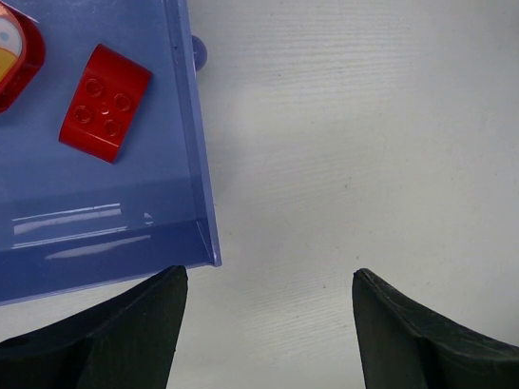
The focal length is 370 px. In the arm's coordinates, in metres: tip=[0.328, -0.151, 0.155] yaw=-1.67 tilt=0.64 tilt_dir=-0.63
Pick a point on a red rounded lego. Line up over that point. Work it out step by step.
Red rounded lego: pixel (111, 88)
Spot straight below the gripper: (208, 198)
Offset right in the image ≈ -0.053 m
Offset up in the image ≈ 0.073 m
Image right, in the arm's axes = (cos(yaw), sin(yaw)) = (cos(-1.67), sin(-1.67)) = (-0.099, -0.995)
Image up, in the arm's axes = (-sin(yaw), cos(yaw)) = (0.995, -0.099)
Move = offset right × image right + offset up × image up = -0.053 × (-0.099, -0.995) + 0.073 × (0.995, -0.099) = (0.078, 0.046) m
Goal = tip + move = (0.328, -0.151) + (0.078, 0.046) = (0.406, -0.105) m
Distance to move = √(0.078² + 0.046²) = 0.091 m
Lined up before moving (within 0.02 m)? 0.091 ≥ 0.02, so no
